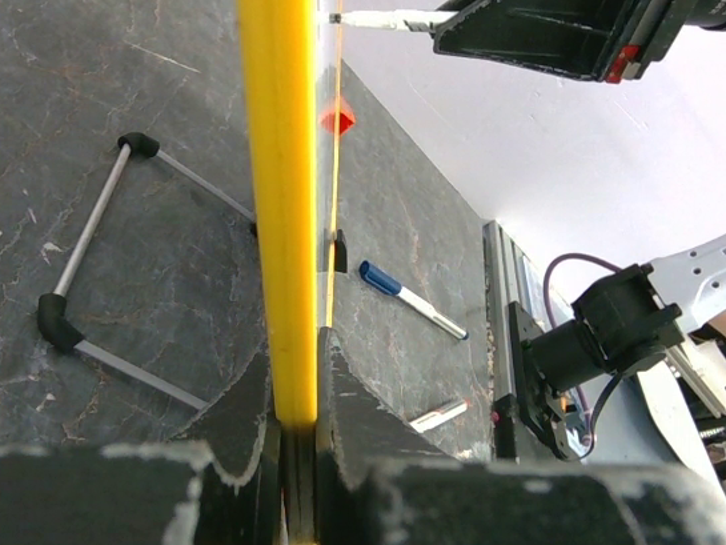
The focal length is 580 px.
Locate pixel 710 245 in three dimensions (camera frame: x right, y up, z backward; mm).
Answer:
(314, 24, -552)

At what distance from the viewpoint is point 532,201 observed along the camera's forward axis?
0.868 meters

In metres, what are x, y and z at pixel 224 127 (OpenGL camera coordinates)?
(-0.104, 0.108, -0.420)

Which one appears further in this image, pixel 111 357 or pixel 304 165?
pixel 111 357

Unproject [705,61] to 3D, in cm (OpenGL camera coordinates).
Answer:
(41.4, 25.7, -73.8)

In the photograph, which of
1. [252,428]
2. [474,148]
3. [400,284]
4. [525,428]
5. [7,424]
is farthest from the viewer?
[474,148]

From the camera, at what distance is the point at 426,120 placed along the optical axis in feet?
2.667

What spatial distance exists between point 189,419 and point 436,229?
458 millimetres

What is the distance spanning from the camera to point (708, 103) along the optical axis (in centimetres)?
76.3

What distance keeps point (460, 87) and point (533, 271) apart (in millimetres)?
297

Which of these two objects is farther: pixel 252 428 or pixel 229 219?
pixel 229 219

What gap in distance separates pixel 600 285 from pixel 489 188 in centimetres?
30.9

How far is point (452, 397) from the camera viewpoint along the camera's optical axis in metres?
0.469

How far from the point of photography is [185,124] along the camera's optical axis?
38.4 centimetres

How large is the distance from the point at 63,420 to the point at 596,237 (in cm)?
82.6

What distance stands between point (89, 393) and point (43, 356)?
0.023 meters

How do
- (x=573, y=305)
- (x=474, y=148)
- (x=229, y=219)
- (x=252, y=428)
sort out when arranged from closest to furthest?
1. (x=252, y=428)
2. (x=229, y=219)
3. (x=573, y=305)
4. (x=474, y=148)

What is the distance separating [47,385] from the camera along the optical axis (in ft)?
0.693

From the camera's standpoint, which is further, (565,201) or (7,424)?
(565,201)

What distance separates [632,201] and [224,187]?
66.9 cm

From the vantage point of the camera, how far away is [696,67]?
2.438 ft

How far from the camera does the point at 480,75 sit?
77.6cm

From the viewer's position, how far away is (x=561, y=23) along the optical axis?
0.942 feet
